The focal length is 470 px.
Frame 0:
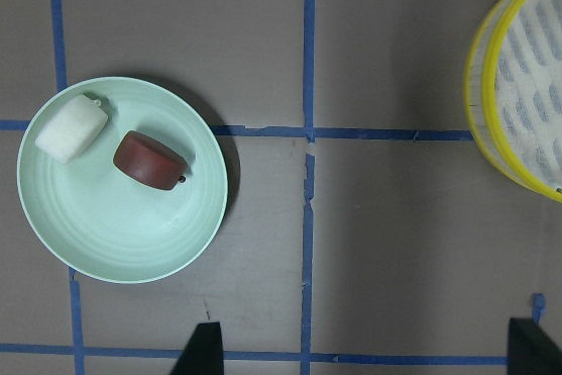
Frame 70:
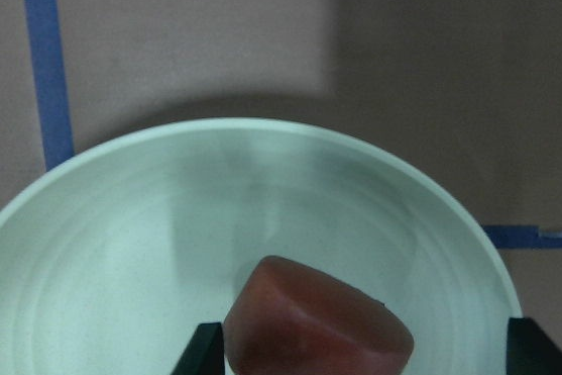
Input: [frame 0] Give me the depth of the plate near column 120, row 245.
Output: 478 mm.
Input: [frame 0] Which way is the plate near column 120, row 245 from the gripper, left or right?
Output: Left.
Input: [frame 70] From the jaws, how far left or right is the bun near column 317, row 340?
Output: Left: 14 mm.
